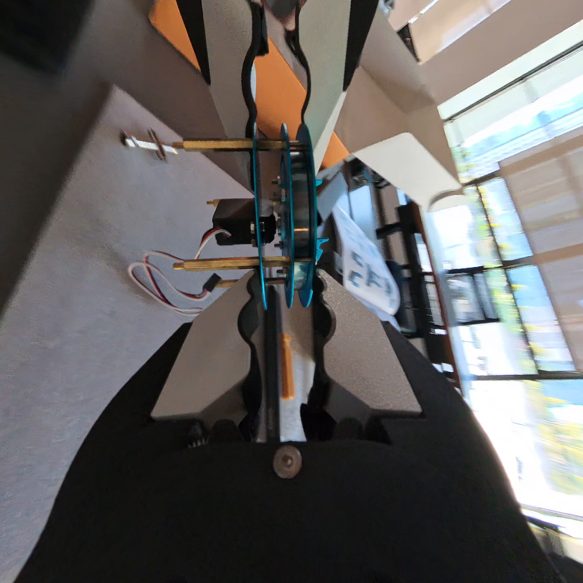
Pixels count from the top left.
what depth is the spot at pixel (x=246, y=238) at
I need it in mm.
Somewhere near 164 millimeters.
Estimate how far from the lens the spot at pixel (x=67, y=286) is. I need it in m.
It's roughly 0.147 meters from the lens.
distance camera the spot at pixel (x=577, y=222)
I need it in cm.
Maybe 255.4 centimeters.
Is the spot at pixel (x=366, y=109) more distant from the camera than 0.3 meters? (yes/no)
Yes.
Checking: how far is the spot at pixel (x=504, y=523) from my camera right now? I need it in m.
0.045 meters, roughly.
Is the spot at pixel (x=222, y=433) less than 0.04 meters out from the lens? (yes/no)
No.
